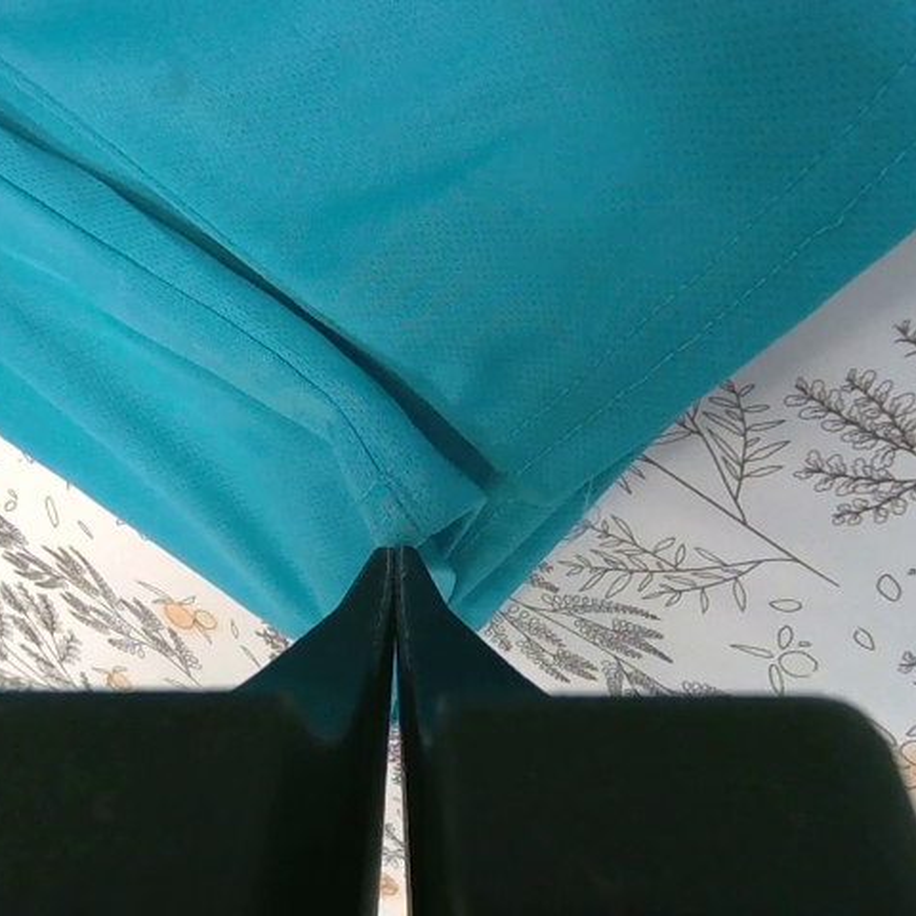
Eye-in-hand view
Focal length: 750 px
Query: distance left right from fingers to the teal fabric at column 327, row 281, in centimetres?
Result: 1.5 centimetres left.
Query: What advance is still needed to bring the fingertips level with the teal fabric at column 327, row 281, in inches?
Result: 2.0 inches from the fingertips.
